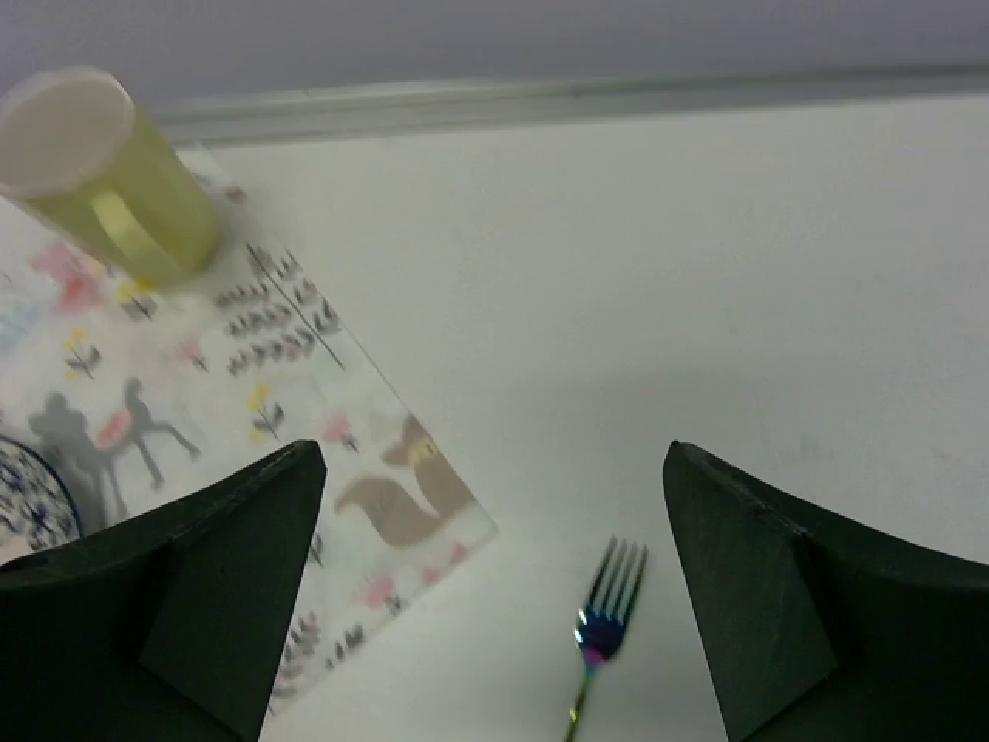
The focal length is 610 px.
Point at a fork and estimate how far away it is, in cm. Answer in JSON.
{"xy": [603, 611], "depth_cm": 29.5}
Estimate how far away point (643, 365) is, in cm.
33.5
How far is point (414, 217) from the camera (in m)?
0.388
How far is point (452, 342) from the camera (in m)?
0.354
